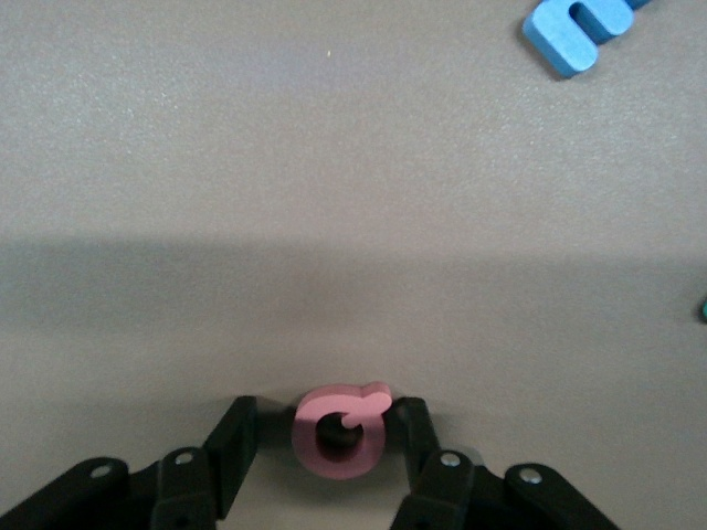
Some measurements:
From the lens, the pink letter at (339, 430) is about 151 millimeters away.
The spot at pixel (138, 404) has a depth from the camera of 152 millimeters.
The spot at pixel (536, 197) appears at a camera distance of 140 millimeters.
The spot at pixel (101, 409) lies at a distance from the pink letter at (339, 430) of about 86 millimeters.
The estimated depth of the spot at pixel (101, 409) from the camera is 153 millimeters.
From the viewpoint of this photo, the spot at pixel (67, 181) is 140 millimeters away.
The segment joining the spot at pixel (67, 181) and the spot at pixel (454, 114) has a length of 128 millimeters.
